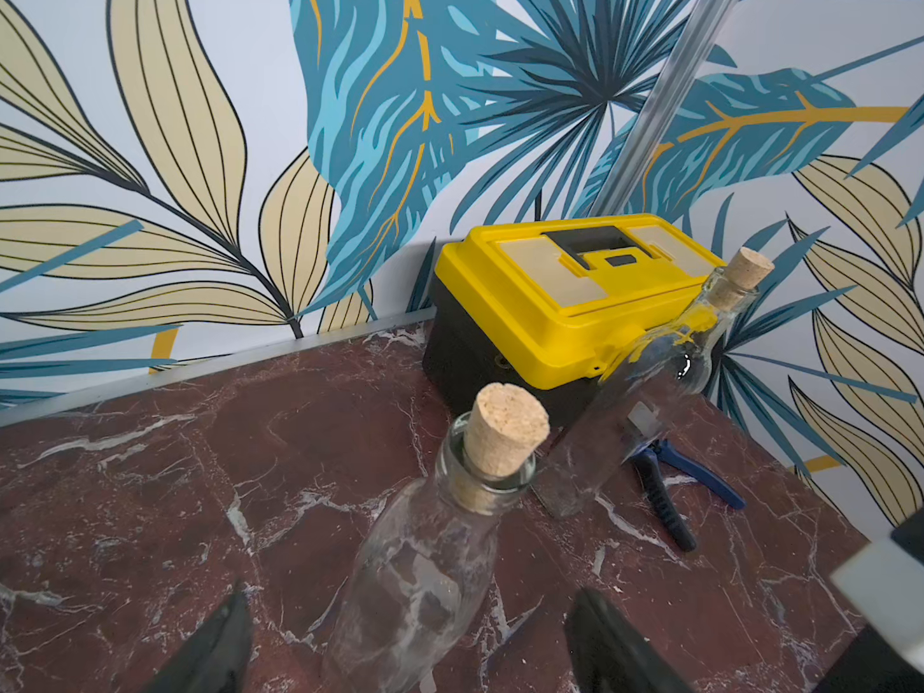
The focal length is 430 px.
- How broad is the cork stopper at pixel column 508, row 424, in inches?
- 1.1 in
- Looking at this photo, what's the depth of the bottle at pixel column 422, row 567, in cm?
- 16.6 cm
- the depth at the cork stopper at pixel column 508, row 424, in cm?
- 12.3 cm
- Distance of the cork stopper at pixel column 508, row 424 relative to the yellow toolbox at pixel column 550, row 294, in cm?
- 27.6 cm
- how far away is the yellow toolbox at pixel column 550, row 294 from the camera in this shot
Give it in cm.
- 37.3 cm
